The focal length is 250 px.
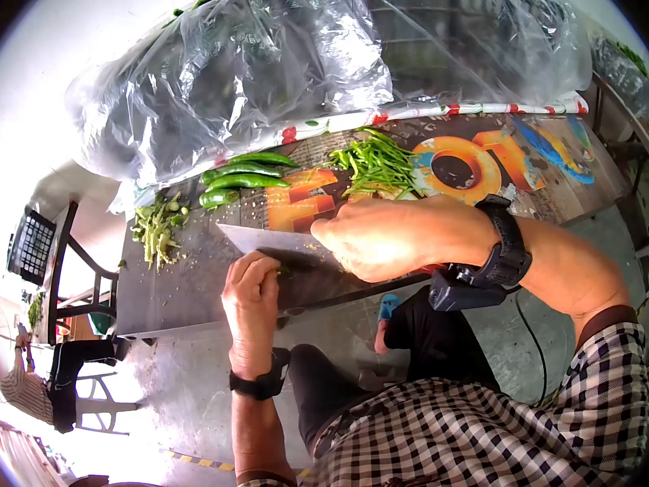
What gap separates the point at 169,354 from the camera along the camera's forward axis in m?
1.090

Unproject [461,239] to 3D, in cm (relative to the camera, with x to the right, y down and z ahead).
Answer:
(8.6, -0.3, 14.0)

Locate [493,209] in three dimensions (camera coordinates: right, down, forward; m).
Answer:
(0.119, -0.025, 0.145)

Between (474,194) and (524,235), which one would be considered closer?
(524,235)

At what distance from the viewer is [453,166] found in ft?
1.096

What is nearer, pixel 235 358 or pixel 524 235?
pixel 524 235

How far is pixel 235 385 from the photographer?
0.250 meters

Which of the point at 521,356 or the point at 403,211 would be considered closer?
the point at 403,211

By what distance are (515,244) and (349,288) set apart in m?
0.200

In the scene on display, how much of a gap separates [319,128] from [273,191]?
0.429ft

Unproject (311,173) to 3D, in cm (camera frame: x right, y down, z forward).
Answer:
(-2.0, -10.9, 37.9)

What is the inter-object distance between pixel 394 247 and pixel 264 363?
0.674ft

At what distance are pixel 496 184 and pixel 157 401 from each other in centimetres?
173.6

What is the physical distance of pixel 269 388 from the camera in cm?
26.8

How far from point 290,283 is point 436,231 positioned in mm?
212

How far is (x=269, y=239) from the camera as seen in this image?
27.0cm

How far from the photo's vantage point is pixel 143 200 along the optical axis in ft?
1.472

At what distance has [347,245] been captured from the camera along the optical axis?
191 millimetres

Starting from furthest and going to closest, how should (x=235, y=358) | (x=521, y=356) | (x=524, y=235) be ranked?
(x=521, y=356), (x=235, y=358), (x=524, y=235)

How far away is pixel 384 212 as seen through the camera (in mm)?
176

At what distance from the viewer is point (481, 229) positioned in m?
0.138

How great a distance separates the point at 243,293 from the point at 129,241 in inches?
15.64

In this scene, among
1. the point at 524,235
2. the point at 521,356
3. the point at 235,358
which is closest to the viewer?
the point at 524,235
